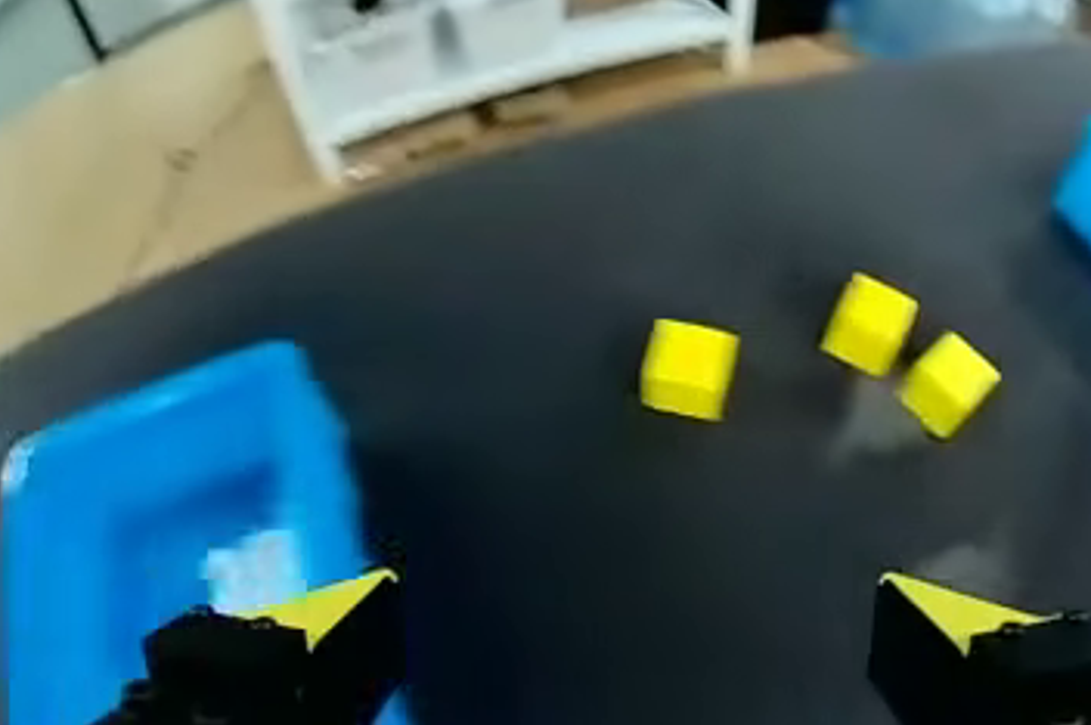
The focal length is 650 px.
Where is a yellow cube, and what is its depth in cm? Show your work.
Pixel: (689, 360)
Edge pixels: (676, 414), (698, 327)
Size in the image = √((698 - 676)² + (414 - 327)²) = 90 px
Actual size ≈ 3.9 cm
Distance from the camera = focal length × actual size / size in the image = 650 × 3.9 / 90 = 28.2 cm
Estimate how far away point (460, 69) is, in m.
1.400
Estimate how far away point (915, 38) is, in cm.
148.5
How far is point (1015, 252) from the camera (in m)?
0.352
